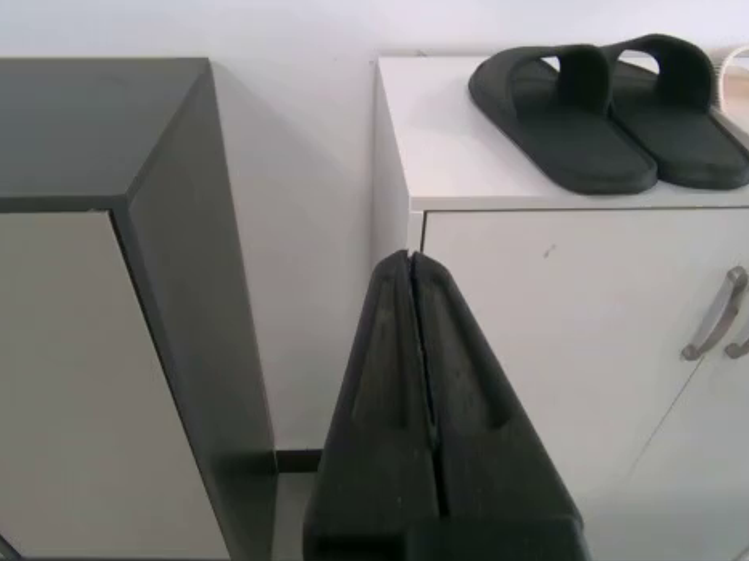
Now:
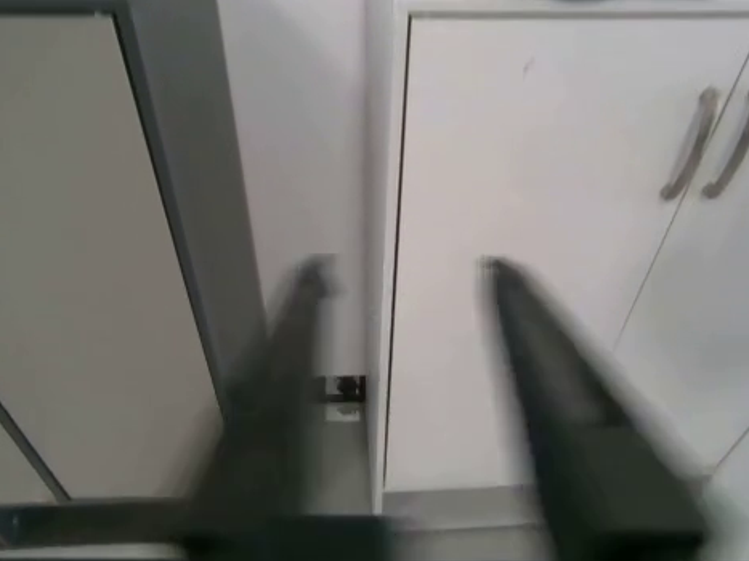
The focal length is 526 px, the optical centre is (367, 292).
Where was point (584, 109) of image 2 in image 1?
[605, 288]
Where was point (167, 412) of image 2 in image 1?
[165, 534]
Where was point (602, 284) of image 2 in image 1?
[618, 426]
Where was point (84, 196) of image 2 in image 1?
[79, 360]
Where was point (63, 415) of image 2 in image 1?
[56, 537]
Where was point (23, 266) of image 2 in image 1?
[15, 418]
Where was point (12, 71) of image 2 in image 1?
[3, 258]
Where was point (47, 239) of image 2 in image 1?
[40, 396]
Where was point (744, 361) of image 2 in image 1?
out of view
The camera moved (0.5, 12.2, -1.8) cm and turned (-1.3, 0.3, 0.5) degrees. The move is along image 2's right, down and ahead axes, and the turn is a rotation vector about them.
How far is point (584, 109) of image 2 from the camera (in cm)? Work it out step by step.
Same point in image 1: (605, 288)
Lens distortion: small
With the camera's turn undone = (605, 288) rotated by (1.3, -0.3, -0.5) degrees = (602, 274)
Parallax in y = 274 - 109 = 165 px
Pixels from centre = 274 - 292 = -18 px
Depth = (focal length * move down - pixels from centre * move ahead) / parallax = (526 * 12.2 - (-18) * (-1.8)) / 165 = (6417.2 - 32.4) / 165 = 6384.8 / 165 = 38.7 cm
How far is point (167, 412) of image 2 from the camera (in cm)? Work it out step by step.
Same point in image 1: (165, 534)
Lens distortion: small
With the camera's turn undone = (165, 534) rotated by (1.3, -0.3, -0.5) degrees = (166, 522)
Parallax in y = 522 - 412 = 110 px
Pixels from centre = 522 - 292 = 230 px
Depth = (focal length * move down - pixels from centre * move ahead) / parallax = (526 * 12.2 - 230 * (-1.8)) / 110 = (6417.2 - (-414)) / 110 = 6831.2 / 110 = 62.1 cm
